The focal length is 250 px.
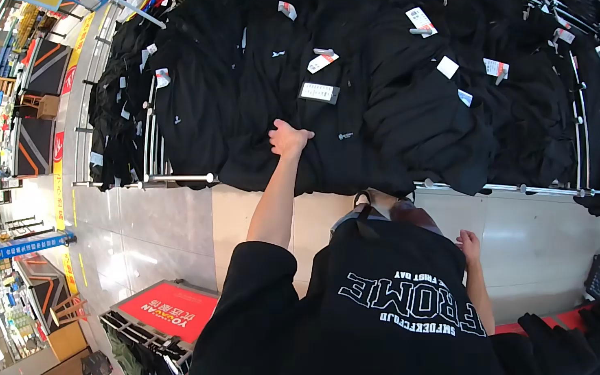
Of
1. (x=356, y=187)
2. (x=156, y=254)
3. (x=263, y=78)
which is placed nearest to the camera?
(x=356, y=187)

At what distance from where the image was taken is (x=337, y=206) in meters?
1.395

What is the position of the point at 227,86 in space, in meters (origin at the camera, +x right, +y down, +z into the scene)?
(-0.231, -0.318, 0.725)

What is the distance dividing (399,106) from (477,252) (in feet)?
1.407

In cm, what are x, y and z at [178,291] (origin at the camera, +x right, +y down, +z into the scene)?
(-84.7, 70.0, 146.8)

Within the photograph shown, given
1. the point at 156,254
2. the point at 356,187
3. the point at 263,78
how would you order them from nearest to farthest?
1. the point at 356,187
2. the point at 263,78
3. the point at 156,254

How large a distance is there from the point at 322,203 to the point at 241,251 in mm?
1073

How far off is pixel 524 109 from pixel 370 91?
0.440m

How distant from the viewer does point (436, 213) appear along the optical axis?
4.190 ft

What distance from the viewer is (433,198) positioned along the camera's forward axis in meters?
1.240

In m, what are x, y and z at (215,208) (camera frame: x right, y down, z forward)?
(-0.562, 0.139, 1.600)

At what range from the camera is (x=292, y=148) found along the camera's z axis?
0.530 m

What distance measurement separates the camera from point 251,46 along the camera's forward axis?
2.329 ft

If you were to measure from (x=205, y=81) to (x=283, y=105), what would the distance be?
27.0cm

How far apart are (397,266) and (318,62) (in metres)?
0.552

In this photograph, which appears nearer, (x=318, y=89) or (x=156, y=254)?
(x=318, y=89)

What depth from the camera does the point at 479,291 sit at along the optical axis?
41.8 centimetres

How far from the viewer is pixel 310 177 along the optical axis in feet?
2.036

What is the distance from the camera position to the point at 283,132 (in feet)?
1.862

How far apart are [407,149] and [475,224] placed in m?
1.065

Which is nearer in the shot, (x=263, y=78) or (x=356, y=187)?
(x=356, y=187)

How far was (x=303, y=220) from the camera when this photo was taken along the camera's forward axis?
1.439 metres
